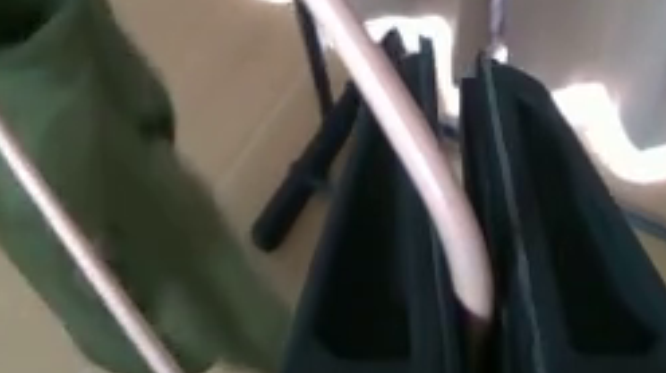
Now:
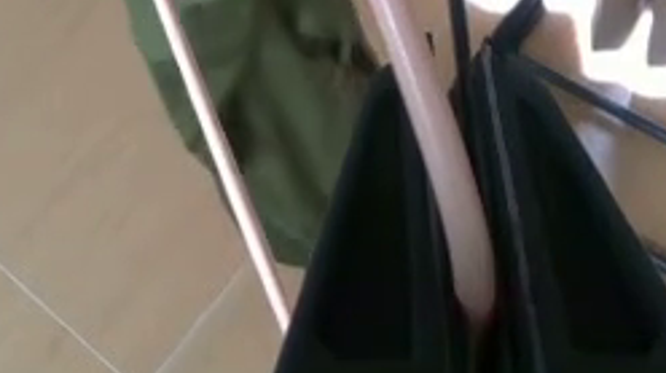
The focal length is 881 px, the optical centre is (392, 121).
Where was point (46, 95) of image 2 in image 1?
out of view
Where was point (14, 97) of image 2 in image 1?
out of view
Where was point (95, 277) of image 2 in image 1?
out of view
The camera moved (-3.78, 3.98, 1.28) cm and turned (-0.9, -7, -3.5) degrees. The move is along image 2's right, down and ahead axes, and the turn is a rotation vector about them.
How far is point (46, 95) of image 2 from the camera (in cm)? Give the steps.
Match in image 1: out of view, so can't triangulate
Depth by eye ≈ 140.3 cm
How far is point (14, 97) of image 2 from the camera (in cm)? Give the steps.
Match in image 1: out of view, so can't triangulate
Depth by eye ≈ 141.0 cm
